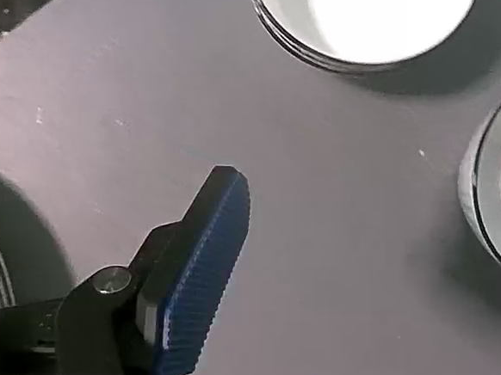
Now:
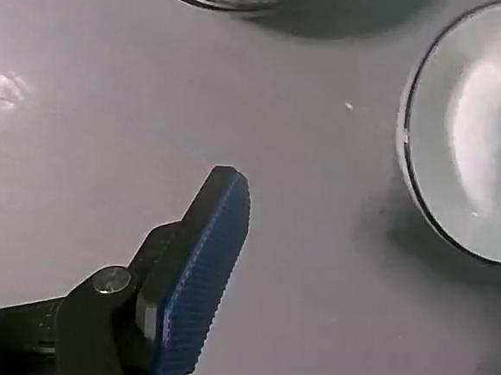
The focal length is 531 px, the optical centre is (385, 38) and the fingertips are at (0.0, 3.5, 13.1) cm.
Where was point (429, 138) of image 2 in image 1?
[487, 184]
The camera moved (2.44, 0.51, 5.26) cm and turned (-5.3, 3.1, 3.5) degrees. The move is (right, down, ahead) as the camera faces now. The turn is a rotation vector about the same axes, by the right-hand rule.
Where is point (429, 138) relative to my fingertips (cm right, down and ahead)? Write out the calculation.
In image 1: (487, 184)
Lens distortion: too large to triangulate
Estimated depth ≈ 24.1 cm
Right of the camera = (x - centre x) × depth / focal length = (429 - 385) × 24.1 / 531 = 2.0 cm
Down from the camera = (y - centre y) × depth / focal length = (138 - 38) × 24.1 / 531 = 4.5 cm
From the fingertips = (right, down, depth) - fingertips = (2.0, 4.5, 24.1) - (0.0, 3.5, 13.1) = (2.0, 1.0, 11.0) cm
Would the fingertips close on that exact spot? no
